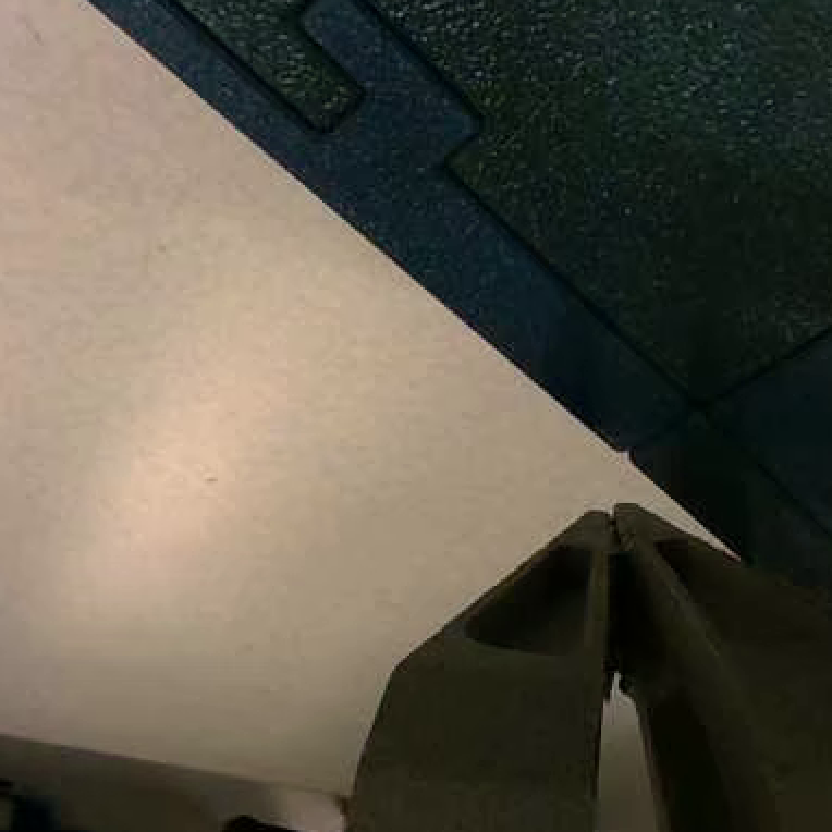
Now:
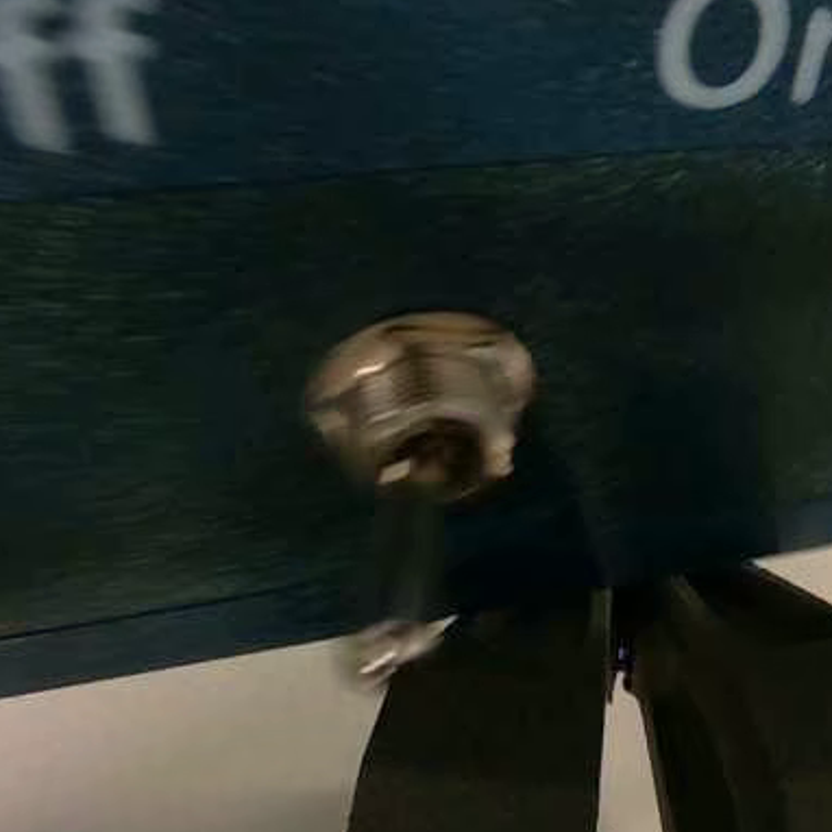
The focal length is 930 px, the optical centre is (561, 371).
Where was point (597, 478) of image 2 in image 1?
moved
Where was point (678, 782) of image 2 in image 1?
on the gripper
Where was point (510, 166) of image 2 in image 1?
moved
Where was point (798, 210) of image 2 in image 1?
moved
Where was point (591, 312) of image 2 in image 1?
moved
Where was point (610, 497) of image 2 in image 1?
moved
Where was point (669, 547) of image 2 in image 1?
on the gripper
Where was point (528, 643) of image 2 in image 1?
on the gripper
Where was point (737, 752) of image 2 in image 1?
on the gripper
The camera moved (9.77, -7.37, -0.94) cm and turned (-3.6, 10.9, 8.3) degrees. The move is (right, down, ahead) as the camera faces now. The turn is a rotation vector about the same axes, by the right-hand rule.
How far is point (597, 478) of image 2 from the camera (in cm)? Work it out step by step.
Same point in image 1: it moved, so can't triangulate
Depth by eye ≈ 8.8 cm
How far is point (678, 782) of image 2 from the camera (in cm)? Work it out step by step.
Same point in image 1: it moves with the camera, so can't triangulate
Depth by eye ≈ 10.9 cm
